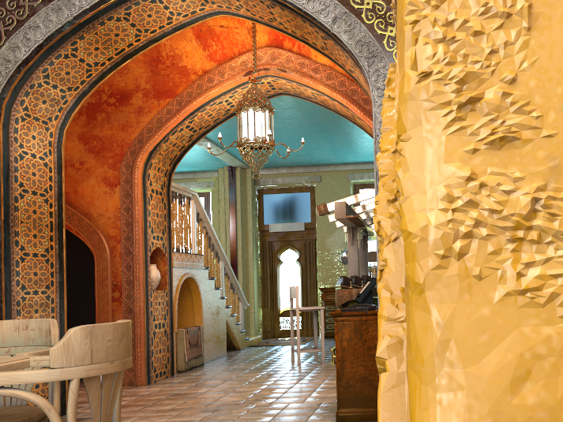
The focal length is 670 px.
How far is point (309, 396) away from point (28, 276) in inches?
129

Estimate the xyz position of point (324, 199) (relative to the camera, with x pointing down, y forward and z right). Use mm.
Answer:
(-280, 17525, 1103)

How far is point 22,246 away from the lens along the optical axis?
23.9 feet

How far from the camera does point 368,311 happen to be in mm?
6177

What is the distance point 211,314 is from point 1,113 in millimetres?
6623

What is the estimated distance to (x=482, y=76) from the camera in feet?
1.46

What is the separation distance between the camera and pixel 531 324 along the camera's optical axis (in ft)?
1.38

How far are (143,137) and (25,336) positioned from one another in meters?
6.16

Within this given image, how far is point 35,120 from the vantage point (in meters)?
7.65

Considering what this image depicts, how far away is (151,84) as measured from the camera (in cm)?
1030

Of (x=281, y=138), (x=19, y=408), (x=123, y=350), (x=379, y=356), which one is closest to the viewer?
(x=379, y=356)

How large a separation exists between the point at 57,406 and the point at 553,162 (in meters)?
4.12

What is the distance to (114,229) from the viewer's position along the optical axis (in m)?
10.2

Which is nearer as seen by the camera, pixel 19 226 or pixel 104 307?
pixel 19 226

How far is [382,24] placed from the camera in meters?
6.42

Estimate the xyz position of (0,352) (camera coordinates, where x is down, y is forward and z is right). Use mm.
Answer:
(872, 4368, -1662)

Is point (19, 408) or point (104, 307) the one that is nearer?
point (19, 408)

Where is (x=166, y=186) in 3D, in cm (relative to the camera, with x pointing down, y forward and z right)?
(-36, 1113, -178)

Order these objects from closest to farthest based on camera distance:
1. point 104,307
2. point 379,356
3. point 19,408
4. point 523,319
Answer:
point 523,319 < point 379,356 < point 19,408 < point 104,307

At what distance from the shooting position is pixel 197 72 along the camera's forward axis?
33.4 ft

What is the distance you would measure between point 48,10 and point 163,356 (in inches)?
214

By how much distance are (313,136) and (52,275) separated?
7.59 meters

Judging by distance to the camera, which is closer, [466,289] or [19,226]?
[466,289]
